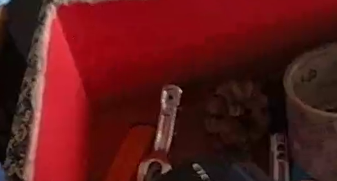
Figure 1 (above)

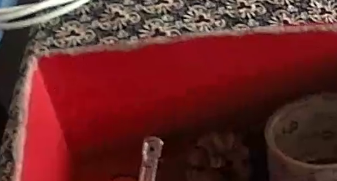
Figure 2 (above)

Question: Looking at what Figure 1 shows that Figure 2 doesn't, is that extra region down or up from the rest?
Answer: down

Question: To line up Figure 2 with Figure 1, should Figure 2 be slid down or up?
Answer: up

